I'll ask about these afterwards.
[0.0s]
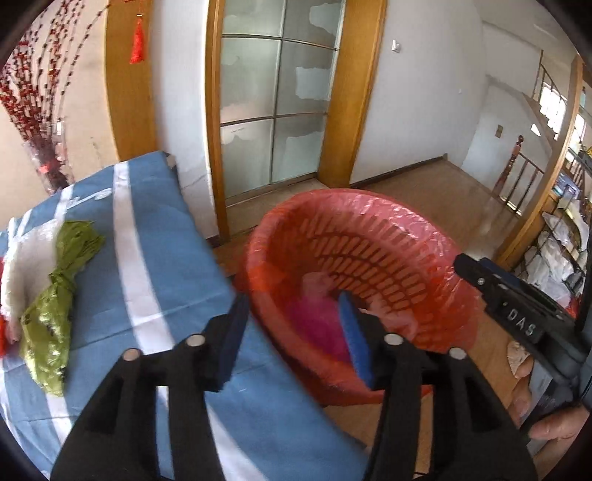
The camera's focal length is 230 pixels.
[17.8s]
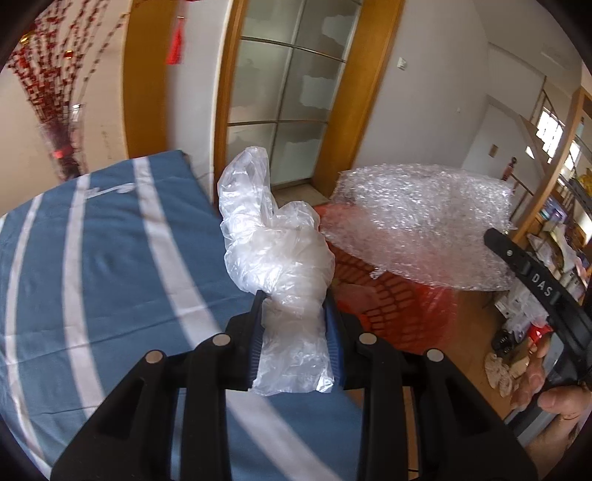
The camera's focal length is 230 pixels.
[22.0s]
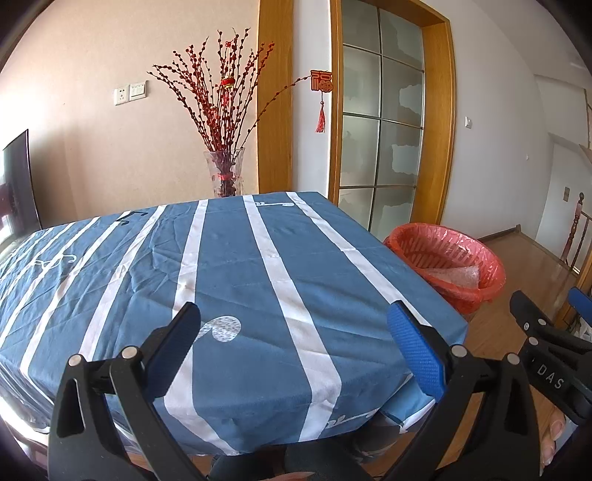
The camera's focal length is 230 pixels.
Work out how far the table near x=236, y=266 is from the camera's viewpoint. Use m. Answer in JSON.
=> {"answer_m": 0.33}
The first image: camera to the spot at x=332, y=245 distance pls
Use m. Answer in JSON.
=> {"answer_m": 0.38}
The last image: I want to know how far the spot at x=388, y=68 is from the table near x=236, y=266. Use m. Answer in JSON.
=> {"answer_m": 1.70}
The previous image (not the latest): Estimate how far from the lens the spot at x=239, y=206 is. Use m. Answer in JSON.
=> {"answer_m": 0.14}
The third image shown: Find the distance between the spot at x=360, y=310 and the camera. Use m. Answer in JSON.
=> {"answer_m": 0.26}
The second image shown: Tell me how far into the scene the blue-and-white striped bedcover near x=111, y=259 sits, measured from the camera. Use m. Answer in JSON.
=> {"answer_m": 0.20}
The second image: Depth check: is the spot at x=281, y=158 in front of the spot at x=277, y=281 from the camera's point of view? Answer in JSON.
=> {"answer": false}
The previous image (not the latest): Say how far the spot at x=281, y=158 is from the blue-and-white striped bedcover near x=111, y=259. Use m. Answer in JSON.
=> {"answer_m": 1.48}
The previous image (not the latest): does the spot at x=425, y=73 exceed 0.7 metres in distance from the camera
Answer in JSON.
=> {"answer": true}
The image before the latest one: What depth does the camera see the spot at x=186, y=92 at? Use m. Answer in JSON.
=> {"answer_m": 0.62}
